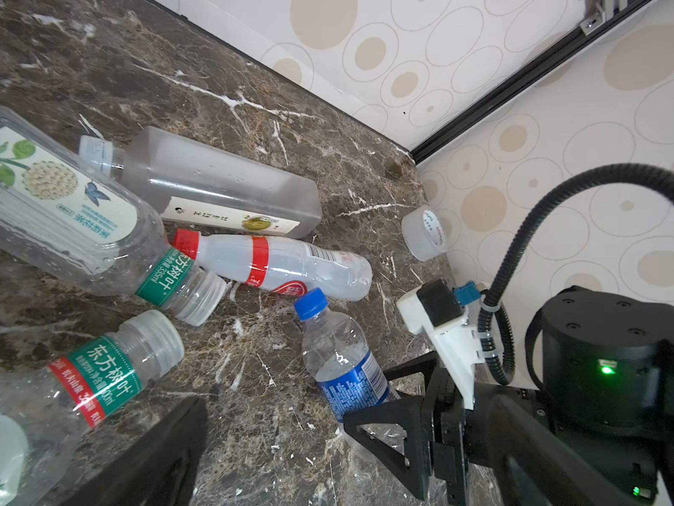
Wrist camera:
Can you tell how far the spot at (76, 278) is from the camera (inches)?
about 7.2 in
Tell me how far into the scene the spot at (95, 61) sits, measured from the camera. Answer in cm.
about 26.9 cm
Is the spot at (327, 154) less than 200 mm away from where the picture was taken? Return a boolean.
false
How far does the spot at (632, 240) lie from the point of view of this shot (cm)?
about 49.1 cm
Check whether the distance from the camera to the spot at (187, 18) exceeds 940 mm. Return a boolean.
false
